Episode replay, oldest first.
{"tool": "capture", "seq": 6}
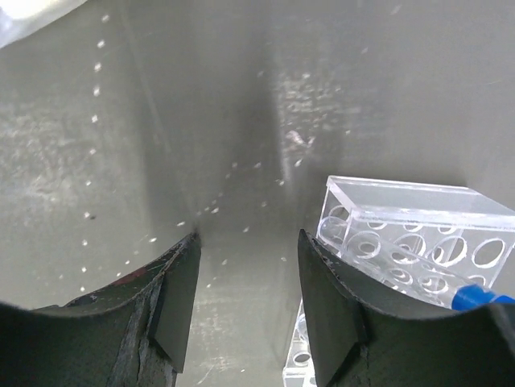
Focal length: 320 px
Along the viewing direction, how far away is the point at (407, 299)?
Estimated at 7.6 centimeters.
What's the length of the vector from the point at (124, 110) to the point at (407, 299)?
About 11.8 centimeters apart.
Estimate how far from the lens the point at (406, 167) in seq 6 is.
The point at (406, 167) in seq 6 sits about 14.9 centimeters away.
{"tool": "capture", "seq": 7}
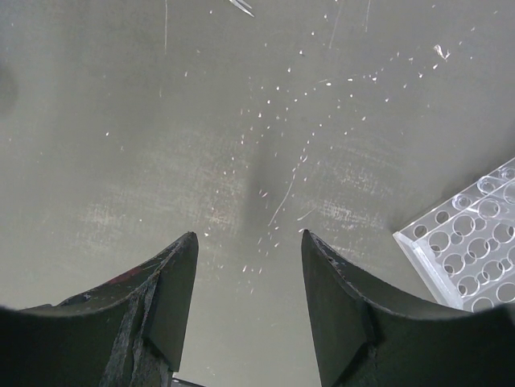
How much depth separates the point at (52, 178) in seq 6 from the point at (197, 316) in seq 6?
Looks like 3.9 centimeters.
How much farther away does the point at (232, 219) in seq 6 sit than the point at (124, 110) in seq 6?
Around 2.5 centimeters deeper.
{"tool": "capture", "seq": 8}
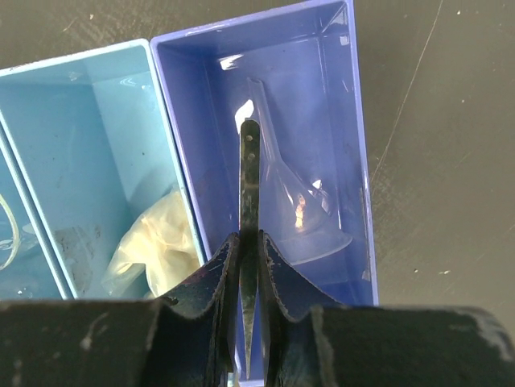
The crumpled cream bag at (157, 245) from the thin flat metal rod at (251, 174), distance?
Approximately 8.1 centimeters.
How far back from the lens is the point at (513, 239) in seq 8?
The point at (513, 239) in seq 8 sits about 20.1 centimeters away.
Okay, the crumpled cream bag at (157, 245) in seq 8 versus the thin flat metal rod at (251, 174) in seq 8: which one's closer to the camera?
Pretty sure it's the thin flat metal rod.
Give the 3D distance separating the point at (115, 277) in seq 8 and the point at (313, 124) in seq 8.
Around 14.6 centimeters, point to point.
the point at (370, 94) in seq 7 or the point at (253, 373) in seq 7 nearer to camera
The point at (370, 94) in seq 7 is nearer.
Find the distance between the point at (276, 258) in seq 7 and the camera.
25.4 centimeters, roughly.
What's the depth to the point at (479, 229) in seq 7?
21.0 centimeters, roughly.
